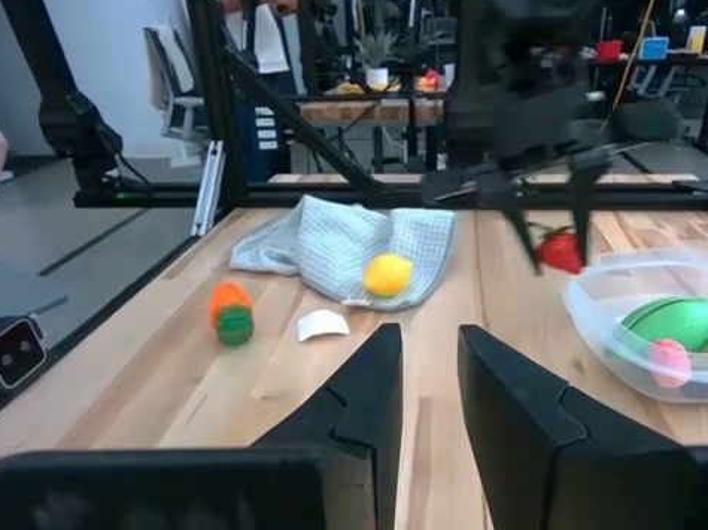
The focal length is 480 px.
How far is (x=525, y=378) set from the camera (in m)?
0.076

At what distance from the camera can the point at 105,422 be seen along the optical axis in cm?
37.7

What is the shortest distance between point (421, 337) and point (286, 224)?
0.870 ft

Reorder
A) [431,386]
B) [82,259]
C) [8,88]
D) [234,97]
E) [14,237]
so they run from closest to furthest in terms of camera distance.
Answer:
[431,386]
[234,97]
[82,259]
[14,237]
[8,88]

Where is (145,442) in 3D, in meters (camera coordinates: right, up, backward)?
(-0.146, -0.125, -0.353)

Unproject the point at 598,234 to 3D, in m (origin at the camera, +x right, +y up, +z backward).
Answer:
(0.317, 0.040, -0.604)

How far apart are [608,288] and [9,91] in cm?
479.9

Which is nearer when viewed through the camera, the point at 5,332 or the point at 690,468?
the point at 690,468

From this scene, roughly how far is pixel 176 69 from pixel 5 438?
10.553 ft

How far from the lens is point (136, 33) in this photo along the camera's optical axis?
3550mm

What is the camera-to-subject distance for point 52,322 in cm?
50.8

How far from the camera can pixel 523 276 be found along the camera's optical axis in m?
0.523

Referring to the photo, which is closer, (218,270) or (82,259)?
(218,270)

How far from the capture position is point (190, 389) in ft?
1.316

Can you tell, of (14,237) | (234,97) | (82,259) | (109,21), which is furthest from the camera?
(109,21)

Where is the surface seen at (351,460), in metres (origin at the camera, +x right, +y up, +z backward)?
(0.000, -0.015, -0.038)

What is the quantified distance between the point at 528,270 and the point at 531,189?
235 mm

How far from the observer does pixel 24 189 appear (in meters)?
4.013

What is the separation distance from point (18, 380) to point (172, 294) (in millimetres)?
167

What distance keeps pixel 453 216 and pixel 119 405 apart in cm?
38.7

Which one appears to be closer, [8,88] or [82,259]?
[82,259]

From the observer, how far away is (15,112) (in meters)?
4.068

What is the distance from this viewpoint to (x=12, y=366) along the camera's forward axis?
401 millimetres
